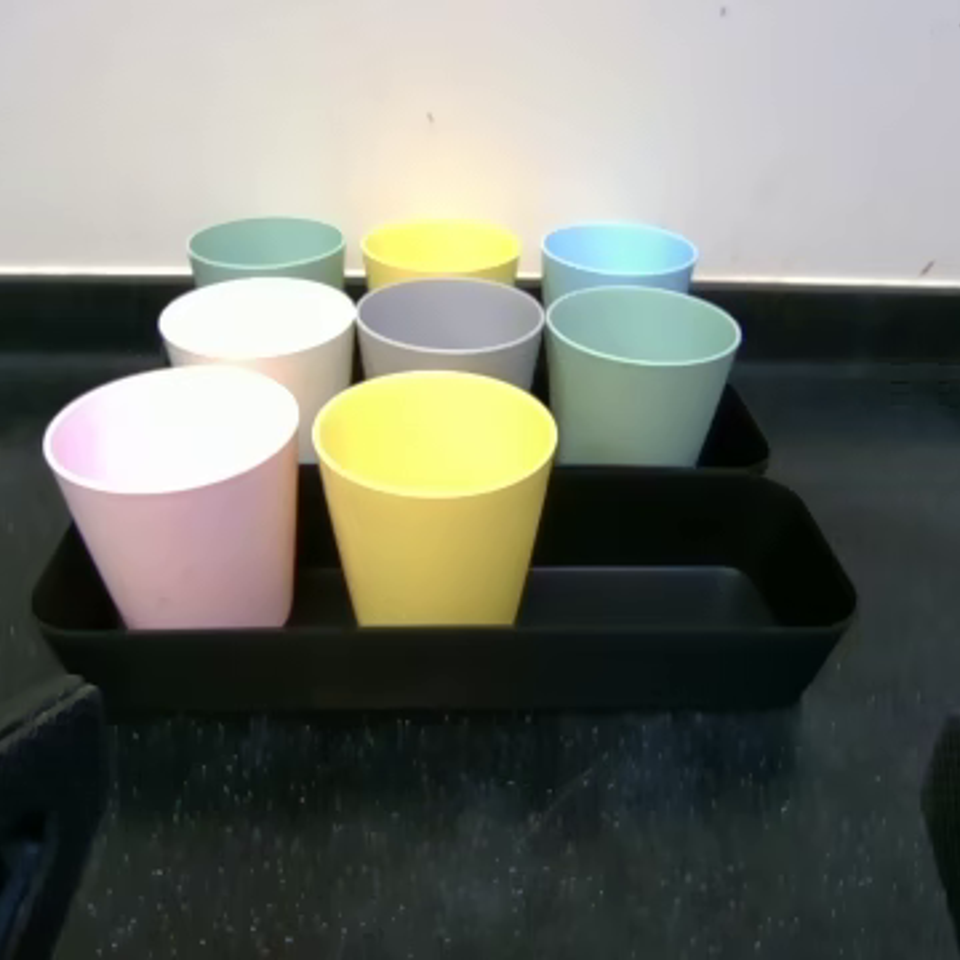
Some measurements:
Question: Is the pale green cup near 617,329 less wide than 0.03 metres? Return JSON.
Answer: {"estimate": false}

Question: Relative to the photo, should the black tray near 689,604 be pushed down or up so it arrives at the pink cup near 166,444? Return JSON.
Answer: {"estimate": "up"}

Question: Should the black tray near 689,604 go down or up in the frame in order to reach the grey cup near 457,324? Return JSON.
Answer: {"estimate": "up"}

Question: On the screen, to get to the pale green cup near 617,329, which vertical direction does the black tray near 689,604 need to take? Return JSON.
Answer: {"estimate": "up"}

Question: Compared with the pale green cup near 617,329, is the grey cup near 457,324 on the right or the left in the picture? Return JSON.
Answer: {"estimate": "left"}

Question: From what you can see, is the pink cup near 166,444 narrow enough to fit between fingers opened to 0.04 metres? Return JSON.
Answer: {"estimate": false}

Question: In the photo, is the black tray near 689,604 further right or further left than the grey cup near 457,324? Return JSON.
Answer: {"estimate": "right"}

